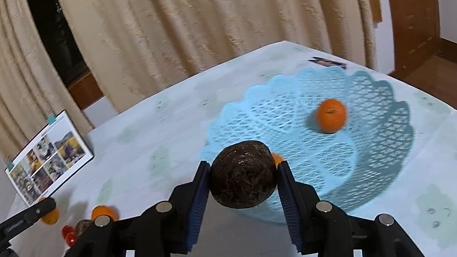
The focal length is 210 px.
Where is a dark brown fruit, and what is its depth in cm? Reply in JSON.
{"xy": [243, 173], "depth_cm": 10.6}
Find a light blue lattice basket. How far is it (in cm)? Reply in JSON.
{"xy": [350, 166], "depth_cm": 19.1}
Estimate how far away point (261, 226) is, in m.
0.18
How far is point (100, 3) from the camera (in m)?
0.53
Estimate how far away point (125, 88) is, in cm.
70.1
